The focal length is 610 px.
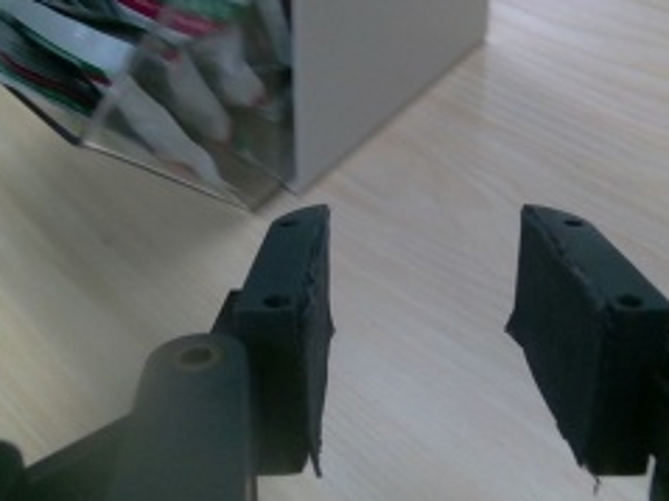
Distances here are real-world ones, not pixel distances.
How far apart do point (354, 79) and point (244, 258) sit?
0.262 feet

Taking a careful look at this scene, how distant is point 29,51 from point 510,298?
0.177 metres

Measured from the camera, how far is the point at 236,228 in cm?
24.3

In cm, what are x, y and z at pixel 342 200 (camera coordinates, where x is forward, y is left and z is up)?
(24.3, -0.4, 2.0)

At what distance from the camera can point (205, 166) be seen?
0.210m

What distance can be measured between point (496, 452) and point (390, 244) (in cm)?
8.2

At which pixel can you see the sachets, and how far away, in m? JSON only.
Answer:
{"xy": [116, 9], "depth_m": 0.197}

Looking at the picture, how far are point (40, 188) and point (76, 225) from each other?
0.032 meters

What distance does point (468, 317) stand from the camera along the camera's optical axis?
20.5cm

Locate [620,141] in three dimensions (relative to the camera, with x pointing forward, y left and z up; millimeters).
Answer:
(238, -116, 44)

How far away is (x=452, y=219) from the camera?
0.751 ft

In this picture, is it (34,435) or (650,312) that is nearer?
(650,312)

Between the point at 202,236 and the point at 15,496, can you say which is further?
the point at 202,236

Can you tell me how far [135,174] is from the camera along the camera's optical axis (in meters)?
0.268

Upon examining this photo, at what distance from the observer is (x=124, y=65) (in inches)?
6.55

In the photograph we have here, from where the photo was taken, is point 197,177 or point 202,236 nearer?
point 197,177

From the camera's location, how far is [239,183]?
0.774 feet

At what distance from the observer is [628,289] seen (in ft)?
0.241
